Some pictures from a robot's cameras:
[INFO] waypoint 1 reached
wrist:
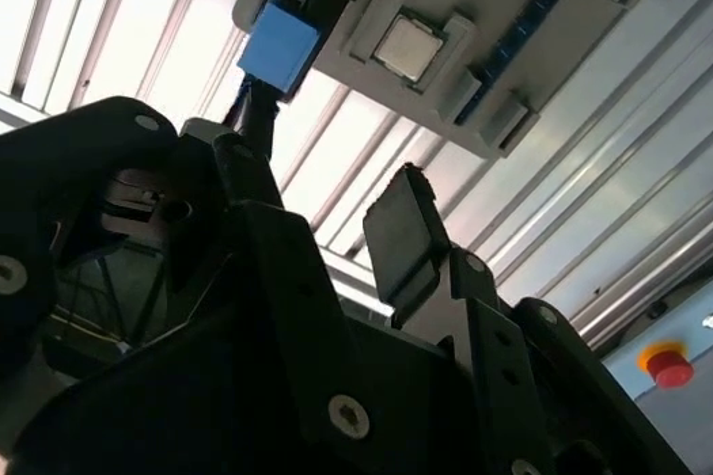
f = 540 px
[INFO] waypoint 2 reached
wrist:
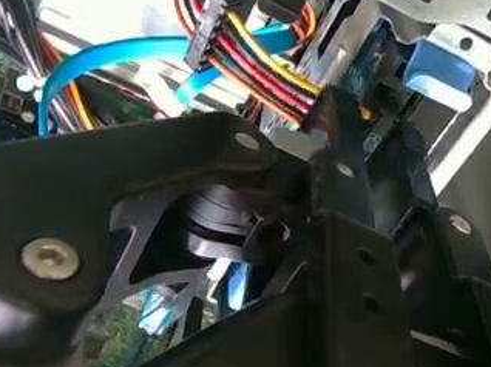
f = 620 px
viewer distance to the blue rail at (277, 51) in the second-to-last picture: 0.19 m
